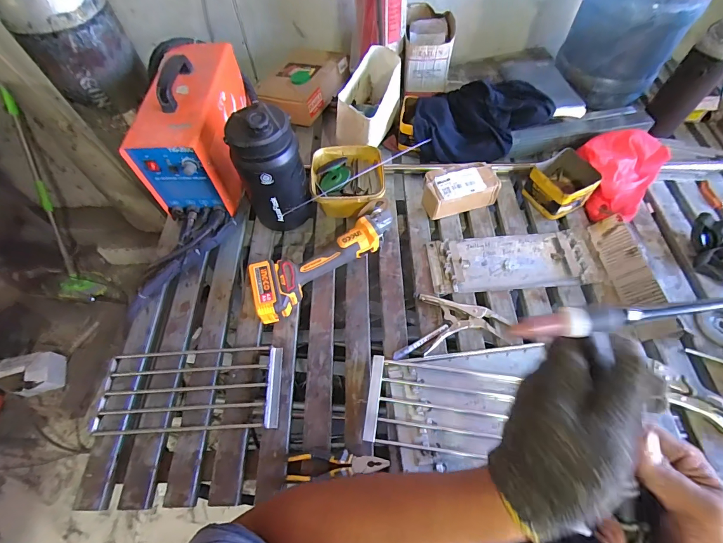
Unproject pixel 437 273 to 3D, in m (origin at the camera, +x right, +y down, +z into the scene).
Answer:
(0.168, 0.005, 0.787)

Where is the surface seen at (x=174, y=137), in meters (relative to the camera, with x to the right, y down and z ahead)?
(-0.365, -0.262, 0.694)

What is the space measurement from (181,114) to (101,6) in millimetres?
287

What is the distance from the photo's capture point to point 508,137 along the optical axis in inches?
35.14

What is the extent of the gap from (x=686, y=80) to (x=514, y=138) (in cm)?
39.8

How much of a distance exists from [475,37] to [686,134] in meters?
0.676

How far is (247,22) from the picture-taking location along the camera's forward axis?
1.063m

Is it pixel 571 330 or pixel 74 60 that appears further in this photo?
pixel 74 60

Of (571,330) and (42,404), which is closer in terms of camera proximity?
(571,330)

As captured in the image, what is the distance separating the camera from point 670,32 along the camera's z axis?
2.781 feet

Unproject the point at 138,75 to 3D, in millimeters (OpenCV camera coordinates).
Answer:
(-554, -487, 883)

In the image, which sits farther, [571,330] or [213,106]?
[213,106]

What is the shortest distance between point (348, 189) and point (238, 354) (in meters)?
0.444

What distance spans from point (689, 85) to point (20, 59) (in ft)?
5.655

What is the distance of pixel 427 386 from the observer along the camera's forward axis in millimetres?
673

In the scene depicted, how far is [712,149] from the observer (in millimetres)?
911

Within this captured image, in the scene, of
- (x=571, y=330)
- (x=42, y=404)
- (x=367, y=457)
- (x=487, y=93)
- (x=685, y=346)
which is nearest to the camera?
(x=571, y=330)

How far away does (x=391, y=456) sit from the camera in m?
0.617

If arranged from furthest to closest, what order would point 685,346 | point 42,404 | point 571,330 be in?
point 42,404
point 685,346
point 571,330

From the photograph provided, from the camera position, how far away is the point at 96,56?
76.0cm

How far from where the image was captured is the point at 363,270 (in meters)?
0.803

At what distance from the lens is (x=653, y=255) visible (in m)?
0.784

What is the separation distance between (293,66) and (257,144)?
539mm
